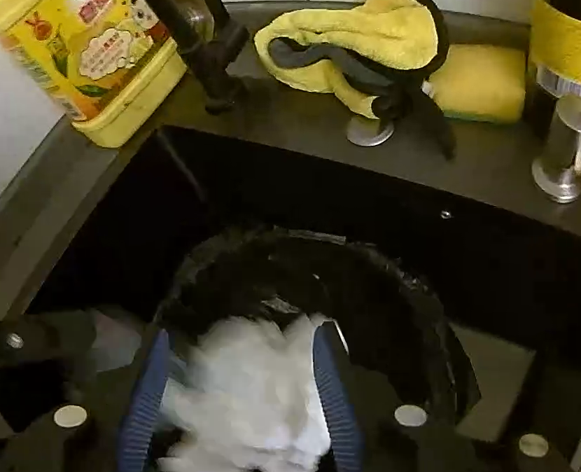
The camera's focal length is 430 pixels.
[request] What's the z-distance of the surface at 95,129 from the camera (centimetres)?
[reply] around 36.0cm
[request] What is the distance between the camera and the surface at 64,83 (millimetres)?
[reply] around 317mm
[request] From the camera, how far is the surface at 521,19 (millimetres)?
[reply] around 268mm
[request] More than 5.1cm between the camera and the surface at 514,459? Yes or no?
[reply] yes
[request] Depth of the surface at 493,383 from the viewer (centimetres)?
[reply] around 35.9cm
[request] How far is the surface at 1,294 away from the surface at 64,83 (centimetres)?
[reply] around 21.0cm
